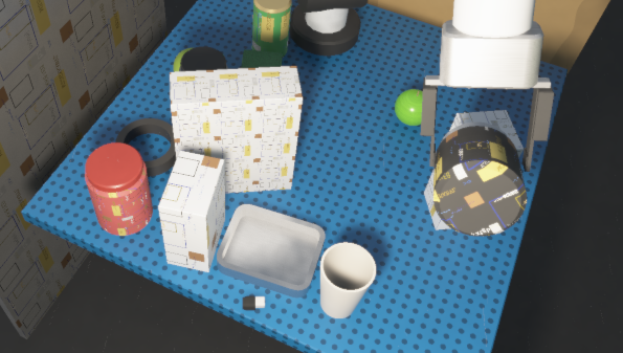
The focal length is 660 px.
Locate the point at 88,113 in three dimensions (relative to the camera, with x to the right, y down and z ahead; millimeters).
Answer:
(-496, -139, 1438)

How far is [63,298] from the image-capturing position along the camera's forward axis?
5.390 feet

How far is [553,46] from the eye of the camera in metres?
1.29

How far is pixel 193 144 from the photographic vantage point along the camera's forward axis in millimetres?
923

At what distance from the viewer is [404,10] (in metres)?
1.36

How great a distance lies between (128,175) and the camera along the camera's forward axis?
2.905 feet

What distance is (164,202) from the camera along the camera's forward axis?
2.745ft

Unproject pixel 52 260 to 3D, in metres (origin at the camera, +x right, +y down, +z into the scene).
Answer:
(-0.616, 0.200, 1.543)

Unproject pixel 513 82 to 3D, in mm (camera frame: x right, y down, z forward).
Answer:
(190, -89, 639)

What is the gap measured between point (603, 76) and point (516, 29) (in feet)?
6.13

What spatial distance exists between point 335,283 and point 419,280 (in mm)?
126

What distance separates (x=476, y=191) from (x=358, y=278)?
0.29 m

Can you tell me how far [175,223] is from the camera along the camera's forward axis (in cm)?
85.9

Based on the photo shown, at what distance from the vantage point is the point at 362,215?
1.04 m

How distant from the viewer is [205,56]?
40.33 inches
